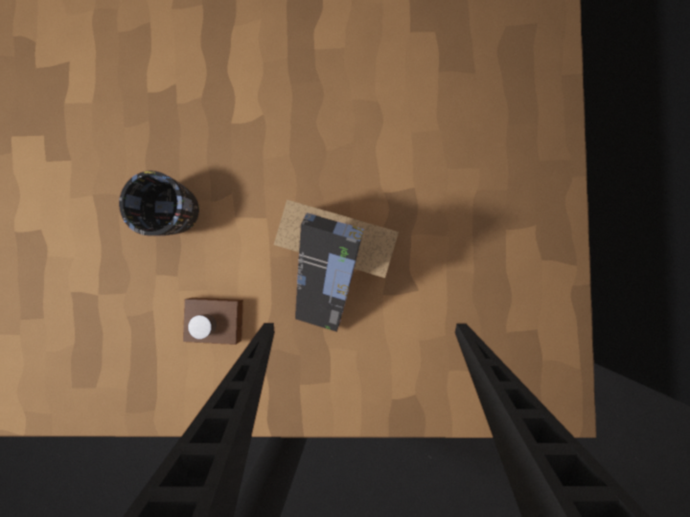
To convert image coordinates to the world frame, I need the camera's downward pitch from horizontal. 86 degrees
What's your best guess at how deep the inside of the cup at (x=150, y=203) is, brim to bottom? 0.05 m
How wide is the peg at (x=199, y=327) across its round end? 0.03 m
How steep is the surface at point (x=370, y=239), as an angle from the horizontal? 0 degrees
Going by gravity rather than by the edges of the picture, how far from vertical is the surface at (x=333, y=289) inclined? 41 degrees
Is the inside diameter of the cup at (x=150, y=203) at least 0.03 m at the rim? yep
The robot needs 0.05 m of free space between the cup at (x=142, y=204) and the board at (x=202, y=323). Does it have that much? yep
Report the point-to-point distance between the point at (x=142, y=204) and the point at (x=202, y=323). 0.16 m
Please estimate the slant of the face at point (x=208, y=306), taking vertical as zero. 90 degrees
